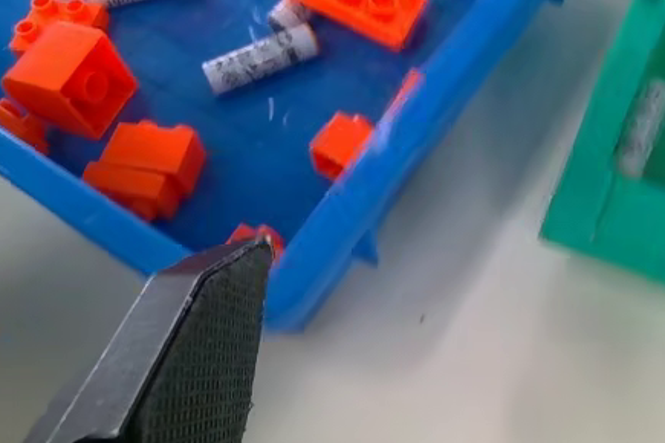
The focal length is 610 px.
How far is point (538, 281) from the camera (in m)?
0.217
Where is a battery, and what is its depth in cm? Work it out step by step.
Pixel: (243, 66)
Edges: (209, 80), (315, 37)
Size in pixels = √((315 - 209)² + (80 - 37)²) = 114 px
Physical size ≈ 4.7 cm
Distance from the camera = focal length · physical size / size in pixels = 610 · 4.7 / 114 = 25.1 cm
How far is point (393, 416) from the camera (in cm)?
19.9
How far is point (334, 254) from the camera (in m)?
0.162
